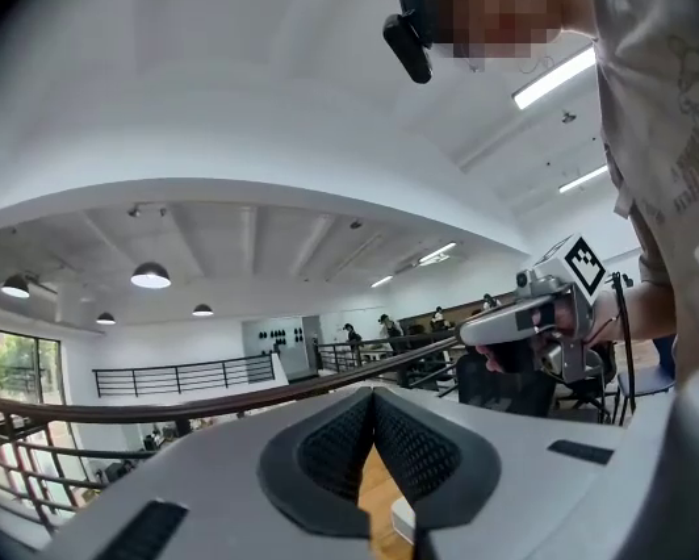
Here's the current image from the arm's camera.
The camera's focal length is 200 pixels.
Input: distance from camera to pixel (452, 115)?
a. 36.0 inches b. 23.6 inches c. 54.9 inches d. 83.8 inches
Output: d. 83.8 inches
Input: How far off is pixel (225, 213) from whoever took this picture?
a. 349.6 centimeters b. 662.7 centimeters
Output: a. 349.6 centimeters
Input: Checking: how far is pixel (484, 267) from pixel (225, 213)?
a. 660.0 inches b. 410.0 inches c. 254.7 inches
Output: c. 254.7 inches
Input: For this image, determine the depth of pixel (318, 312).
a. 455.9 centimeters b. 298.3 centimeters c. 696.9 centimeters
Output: c. 696.9 centimeters
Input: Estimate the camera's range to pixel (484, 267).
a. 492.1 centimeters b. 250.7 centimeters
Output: a. 492.1 centimeters
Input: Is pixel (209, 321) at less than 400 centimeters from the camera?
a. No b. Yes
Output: a. No
